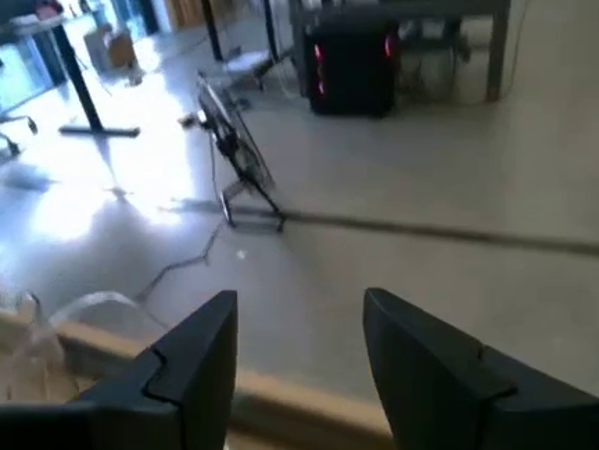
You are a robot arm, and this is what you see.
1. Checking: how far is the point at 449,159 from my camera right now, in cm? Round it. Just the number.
221
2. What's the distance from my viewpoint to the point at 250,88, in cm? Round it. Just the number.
329
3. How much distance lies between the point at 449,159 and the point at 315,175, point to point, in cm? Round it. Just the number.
65
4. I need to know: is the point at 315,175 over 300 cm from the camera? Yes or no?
No
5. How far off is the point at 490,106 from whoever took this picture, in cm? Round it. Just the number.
263
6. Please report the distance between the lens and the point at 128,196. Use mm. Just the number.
2286
